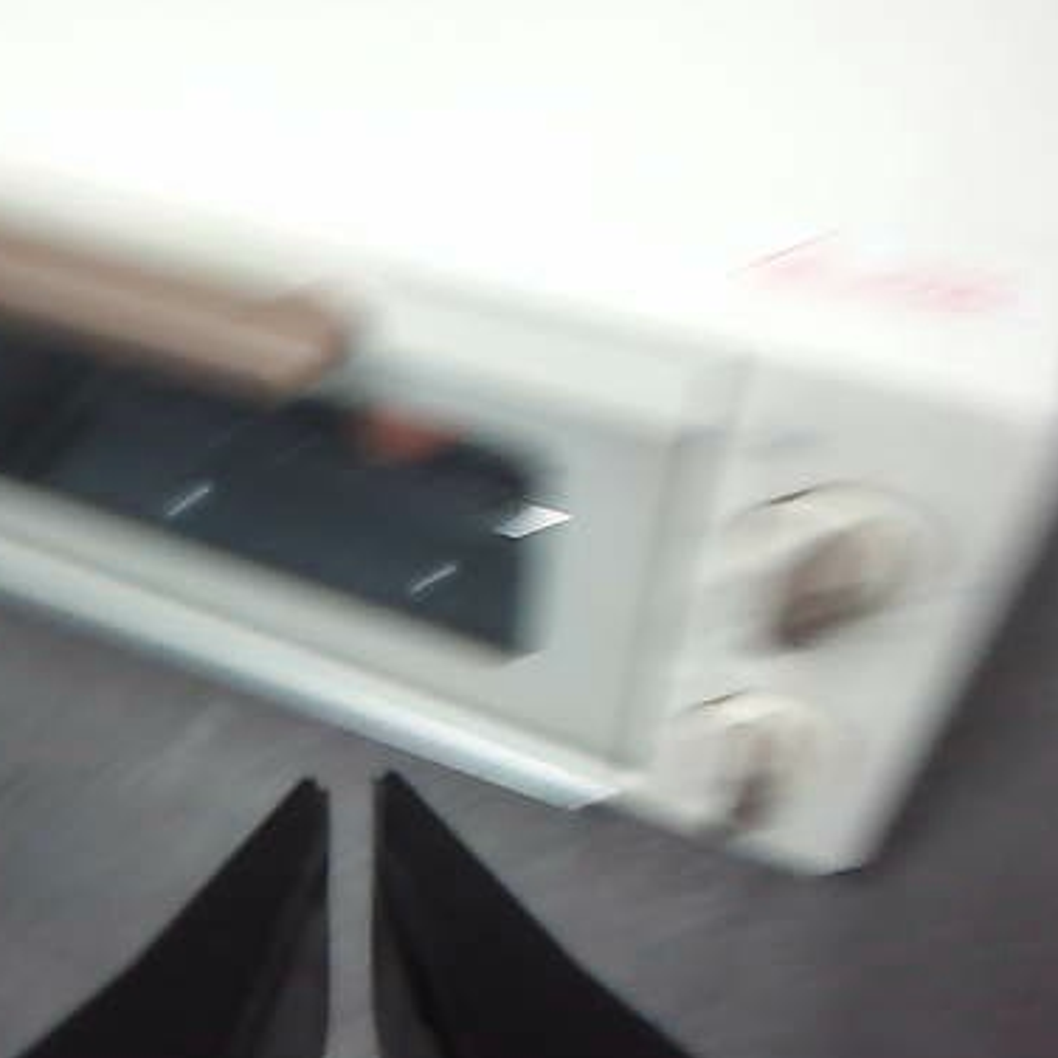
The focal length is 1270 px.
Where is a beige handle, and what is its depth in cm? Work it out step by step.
Location: (268, 347)
Edges: (79, 344), (102, 257)
Size in the image = √((102 − 79)² + (344 − 257)²) = 90 px
Real size ≈ 2.1 cm
Distance from the camera = focal length × real size ÷ size in the image = 1270 × 2.1 ÷ 90 = 29.6 cm
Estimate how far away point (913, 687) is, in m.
0.29
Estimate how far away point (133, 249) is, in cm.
30.0
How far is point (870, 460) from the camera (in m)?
0.25
